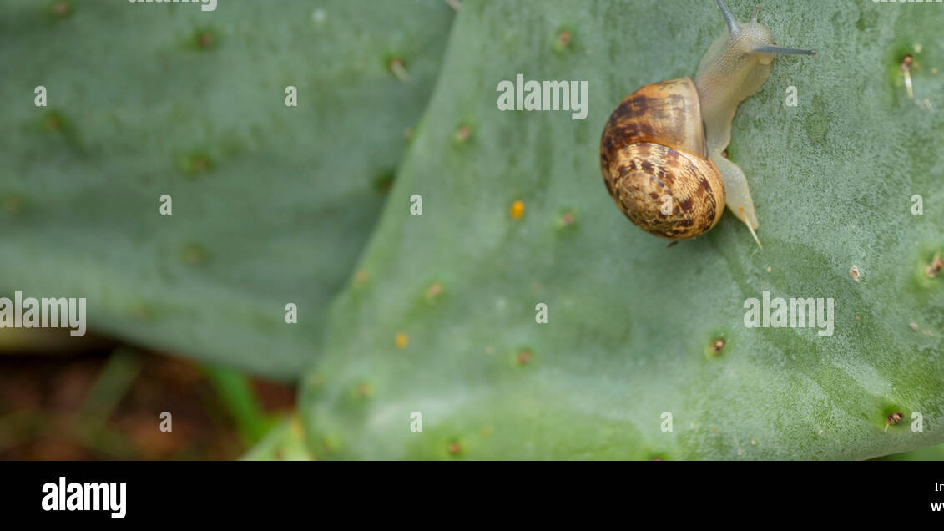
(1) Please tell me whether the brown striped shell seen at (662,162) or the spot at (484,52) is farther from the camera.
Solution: The spot at (484,52).
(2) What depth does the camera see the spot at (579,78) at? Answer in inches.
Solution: Around 11.3 in.
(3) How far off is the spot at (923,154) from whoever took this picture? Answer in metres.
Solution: Around 0.232 m.
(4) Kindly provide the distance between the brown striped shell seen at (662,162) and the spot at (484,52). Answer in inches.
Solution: Around 2.6 in.
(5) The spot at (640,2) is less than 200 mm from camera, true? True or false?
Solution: False.
